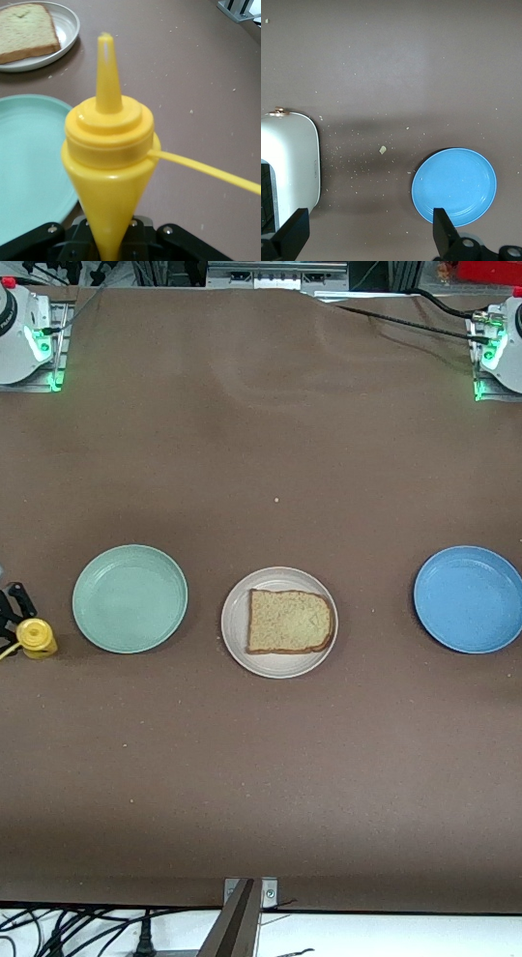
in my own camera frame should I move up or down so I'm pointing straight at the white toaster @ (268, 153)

up

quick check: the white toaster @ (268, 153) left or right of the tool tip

left

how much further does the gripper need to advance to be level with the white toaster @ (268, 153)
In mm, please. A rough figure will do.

152 millimetres

